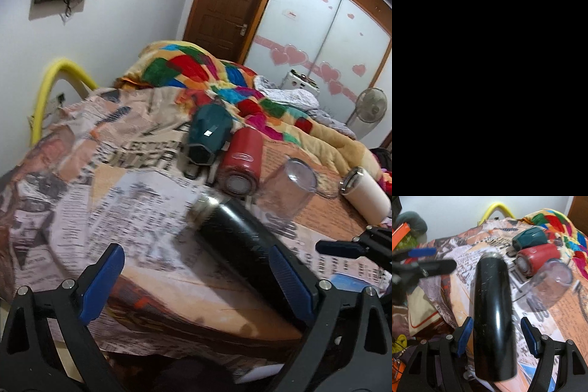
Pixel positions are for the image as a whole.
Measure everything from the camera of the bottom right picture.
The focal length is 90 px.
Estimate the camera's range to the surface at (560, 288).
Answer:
0.103 m
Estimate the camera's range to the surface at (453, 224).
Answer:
0.815 m
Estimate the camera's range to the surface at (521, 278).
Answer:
0.198 m
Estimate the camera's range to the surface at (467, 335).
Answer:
0.091 m
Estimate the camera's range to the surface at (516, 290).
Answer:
0.187 m
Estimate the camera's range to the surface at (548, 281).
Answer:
0.111 m
